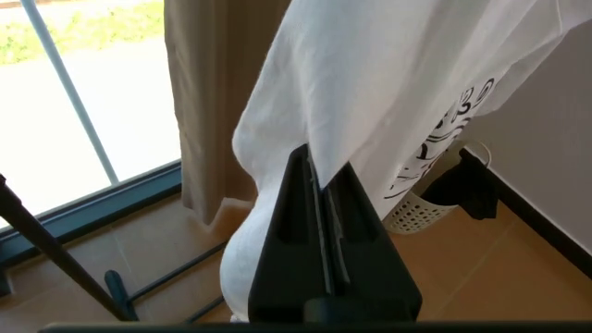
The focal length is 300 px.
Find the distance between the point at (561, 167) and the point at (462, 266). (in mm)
633 mm
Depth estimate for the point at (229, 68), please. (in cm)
71.3 cm
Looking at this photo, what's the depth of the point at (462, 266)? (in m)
1.301 m
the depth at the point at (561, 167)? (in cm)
132.5 cm
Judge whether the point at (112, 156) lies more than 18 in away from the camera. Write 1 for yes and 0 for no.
1
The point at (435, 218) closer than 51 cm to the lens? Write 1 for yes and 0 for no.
0
